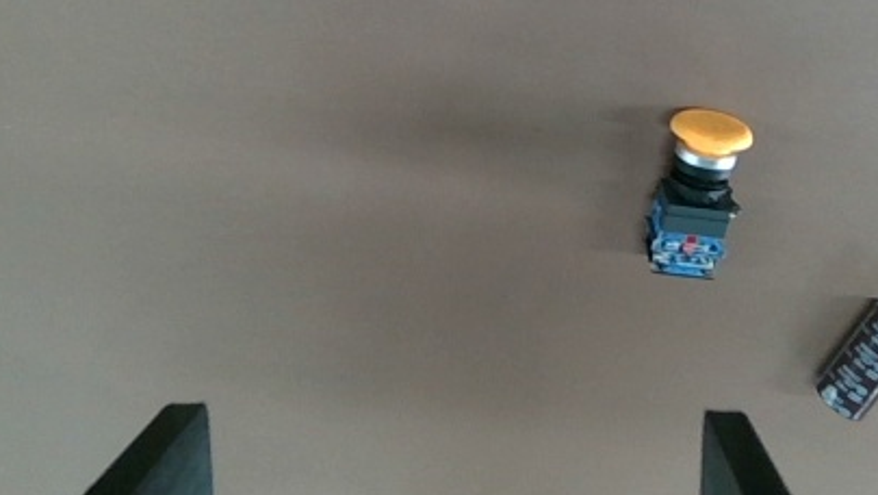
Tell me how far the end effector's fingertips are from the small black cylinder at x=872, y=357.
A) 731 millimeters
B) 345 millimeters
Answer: B
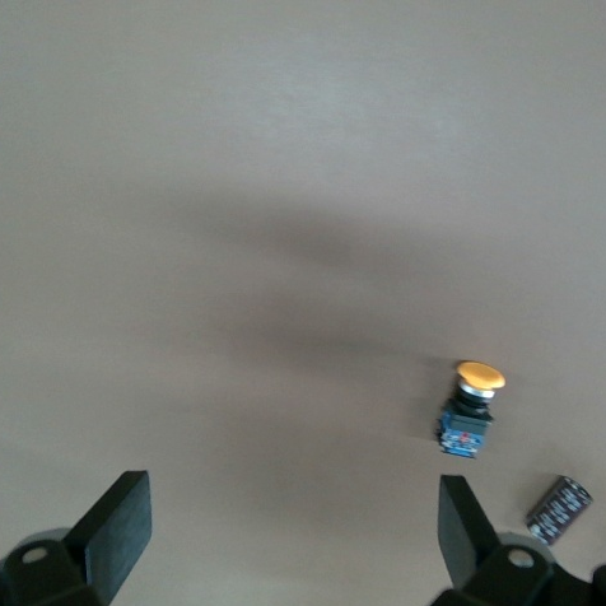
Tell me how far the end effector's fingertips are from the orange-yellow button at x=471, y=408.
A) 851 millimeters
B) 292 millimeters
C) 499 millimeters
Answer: B
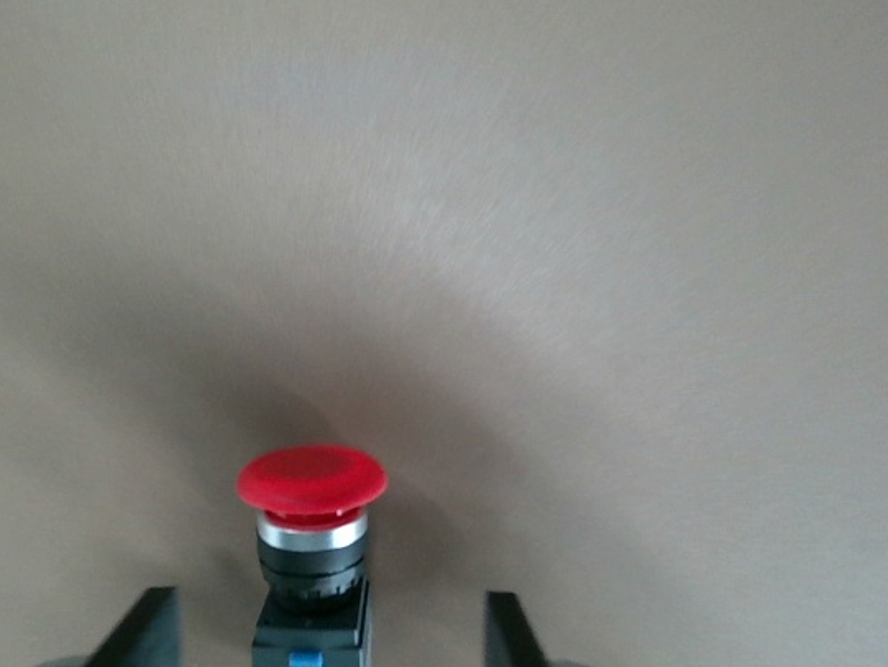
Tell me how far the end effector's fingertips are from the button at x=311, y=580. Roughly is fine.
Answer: 14 millimeters
